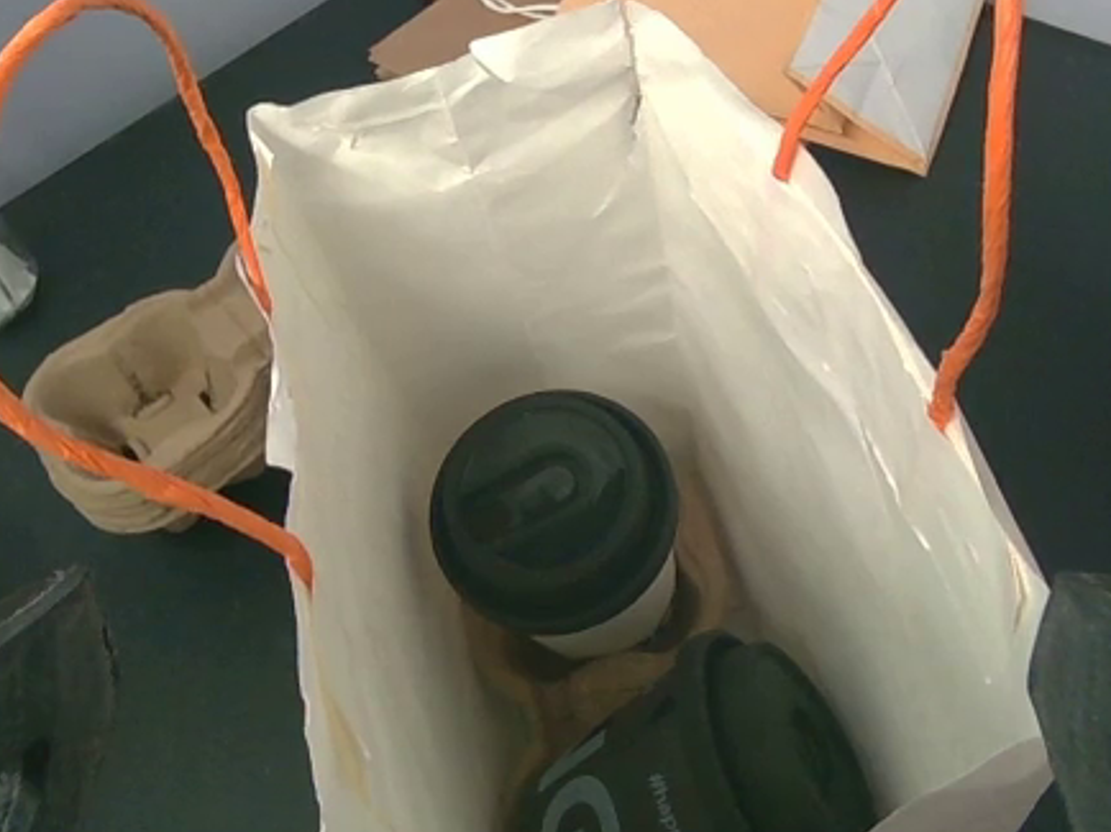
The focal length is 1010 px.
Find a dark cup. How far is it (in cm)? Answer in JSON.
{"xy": [728, 764], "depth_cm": 29.1}
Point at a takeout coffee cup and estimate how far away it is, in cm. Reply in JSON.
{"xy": [551, 500], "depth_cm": 34.4}
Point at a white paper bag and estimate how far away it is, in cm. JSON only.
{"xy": [551, 211], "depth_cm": 32.7}
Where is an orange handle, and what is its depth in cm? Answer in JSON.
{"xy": [974, 328], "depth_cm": 15.6}
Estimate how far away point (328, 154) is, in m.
0.285
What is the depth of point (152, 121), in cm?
75.0
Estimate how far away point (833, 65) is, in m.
0.211
